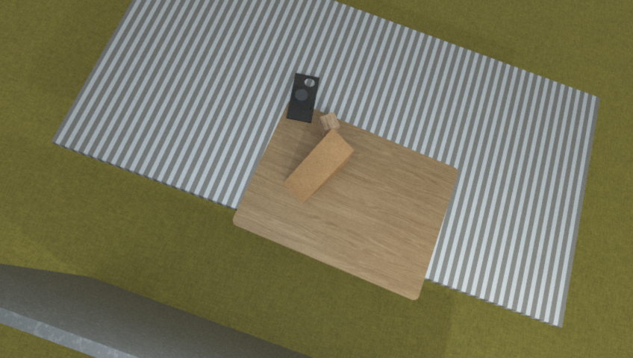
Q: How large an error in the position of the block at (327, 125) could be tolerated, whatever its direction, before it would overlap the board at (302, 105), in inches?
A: 0.7
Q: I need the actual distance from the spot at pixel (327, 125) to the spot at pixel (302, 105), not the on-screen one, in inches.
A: 4.3
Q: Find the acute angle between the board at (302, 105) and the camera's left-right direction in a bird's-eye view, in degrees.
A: 80
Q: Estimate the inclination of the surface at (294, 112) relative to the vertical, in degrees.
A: 90
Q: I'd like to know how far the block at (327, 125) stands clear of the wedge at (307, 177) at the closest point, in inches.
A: 1.2
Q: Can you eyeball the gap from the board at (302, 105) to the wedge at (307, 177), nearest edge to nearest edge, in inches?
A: 3.2
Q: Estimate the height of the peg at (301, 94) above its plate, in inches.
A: 1.2
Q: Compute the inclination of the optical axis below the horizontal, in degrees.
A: 73
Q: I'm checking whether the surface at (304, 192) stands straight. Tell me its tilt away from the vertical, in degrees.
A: 51
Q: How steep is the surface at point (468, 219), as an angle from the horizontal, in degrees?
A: 0
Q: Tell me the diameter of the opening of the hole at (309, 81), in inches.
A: 1.3
